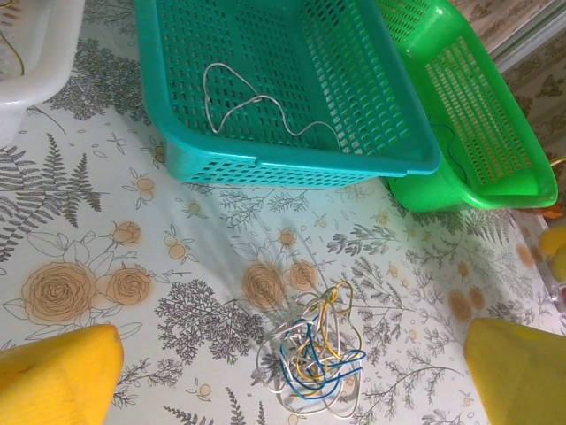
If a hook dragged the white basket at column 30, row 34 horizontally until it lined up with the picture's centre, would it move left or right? Right
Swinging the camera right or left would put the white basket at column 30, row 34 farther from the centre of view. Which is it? Right
